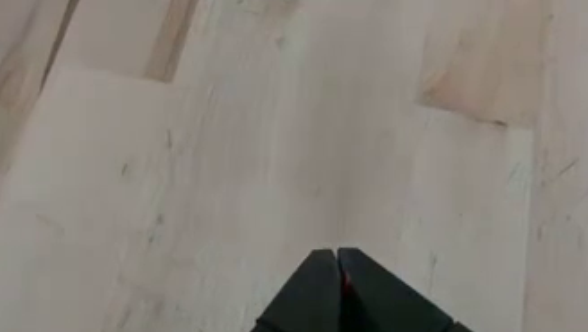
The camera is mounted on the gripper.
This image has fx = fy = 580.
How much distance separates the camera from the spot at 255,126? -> It's 20.3 cm away.
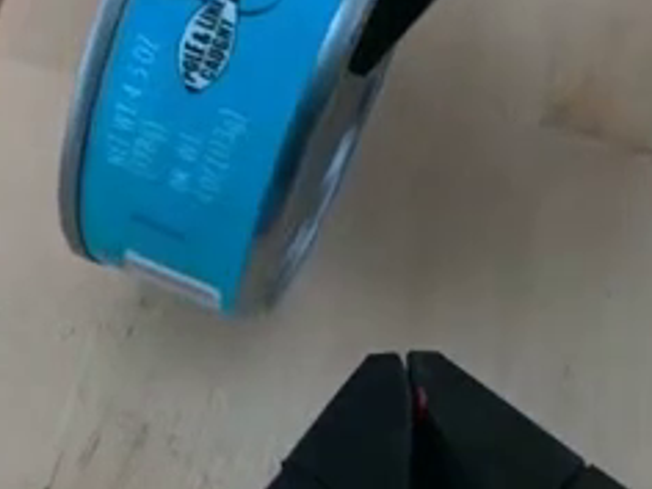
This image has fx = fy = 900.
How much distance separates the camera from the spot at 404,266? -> It's 19.5 cm away.
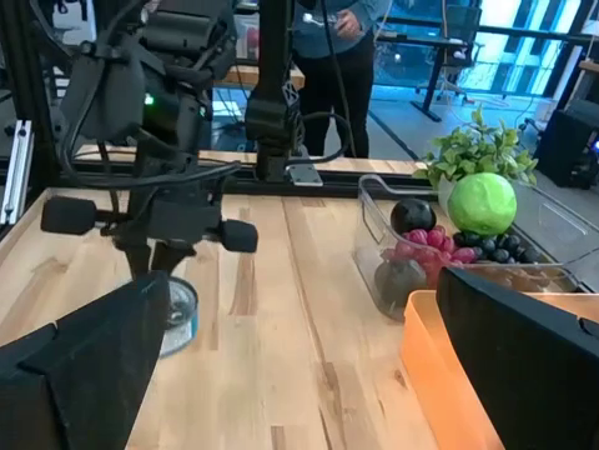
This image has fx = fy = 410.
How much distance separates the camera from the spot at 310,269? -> It's 52.2 cm away.
